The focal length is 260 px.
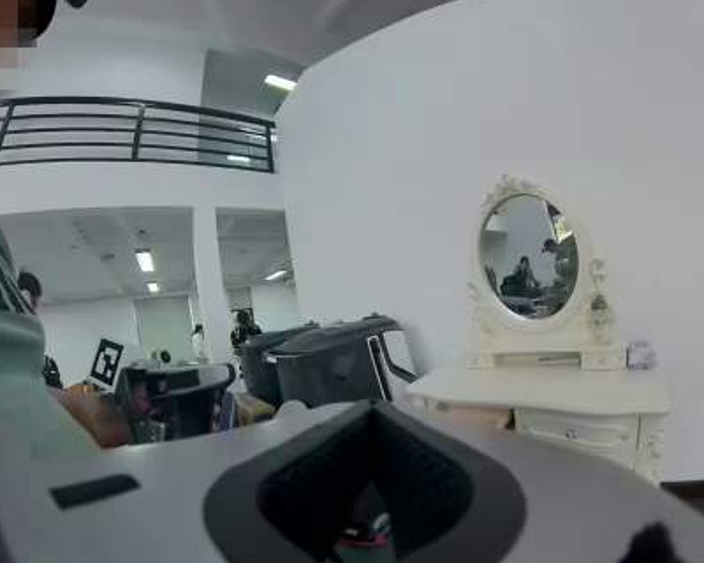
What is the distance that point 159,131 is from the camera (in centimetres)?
242.5

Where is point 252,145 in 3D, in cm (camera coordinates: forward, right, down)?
(294.8, -122.6, -163.5)

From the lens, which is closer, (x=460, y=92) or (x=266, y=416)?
(x=460, y=92)

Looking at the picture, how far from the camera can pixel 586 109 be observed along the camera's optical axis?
703mm

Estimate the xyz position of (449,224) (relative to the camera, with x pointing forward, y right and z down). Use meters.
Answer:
(1.322, 0.510, -0.300)

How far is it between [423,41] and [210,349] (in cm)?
289.2

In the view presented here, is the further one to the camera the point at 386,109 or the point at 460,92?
the point at 386,109

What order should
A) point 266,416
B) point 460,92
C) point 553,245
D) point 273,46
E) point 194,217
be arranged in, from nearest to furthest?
point 553,245, point 460,92, point 266,416, point 194,217, point 273,46

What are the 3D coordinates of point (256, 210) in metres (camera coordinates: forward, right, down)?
(2.822, -1.061, -0.775)

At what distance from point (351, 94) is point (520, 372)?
2.18 m

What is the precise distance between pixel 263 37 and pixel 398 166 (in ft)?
12.01

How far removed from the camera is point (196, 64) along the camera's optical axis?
2818mm

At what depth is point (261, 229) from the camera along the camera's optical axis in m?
3.56

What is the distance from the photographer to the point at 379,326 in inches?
54.39

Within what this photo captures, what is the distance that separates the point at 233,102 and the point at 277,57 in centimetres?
98.3

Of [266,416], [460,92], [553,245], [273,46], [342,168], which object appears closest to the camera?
[553,245]

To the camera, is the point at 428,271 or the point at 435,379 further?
the point at 428,271

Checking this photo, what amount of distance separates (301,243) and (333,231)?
0.59m

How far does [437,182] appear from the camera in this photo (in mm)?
1342

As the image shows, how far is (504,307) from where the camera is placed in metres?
1.14

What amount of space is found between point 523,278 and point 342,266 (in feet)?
4.54

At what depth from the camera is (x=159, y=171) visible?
2.27 m

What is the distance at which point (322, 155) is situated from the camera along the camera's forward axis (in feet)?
7.29
